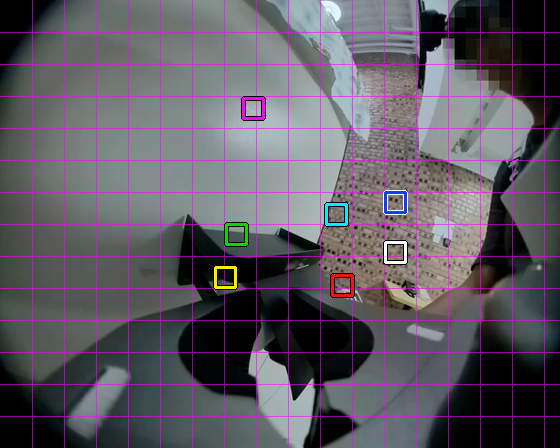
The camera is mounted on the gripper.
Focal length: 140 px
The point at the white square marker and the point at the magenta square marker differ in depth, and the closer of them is the point at the magenta square marker.
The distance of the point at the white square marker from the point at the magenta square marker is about 6.5 feet.
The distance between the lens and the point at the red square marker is 5.7 feet.
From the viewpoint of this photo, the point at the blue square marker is 4.9 feet away.
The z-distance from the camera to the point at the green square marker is 0.6 feet.
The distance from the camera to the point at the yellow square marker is 0.3 feet.
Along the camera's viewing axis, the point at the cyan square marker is 6.5 feet out.
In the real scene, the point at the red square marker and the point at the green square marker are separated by 6.5 feet, point to point.
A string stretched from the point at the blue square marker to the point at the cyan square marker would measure 2.7 feet.
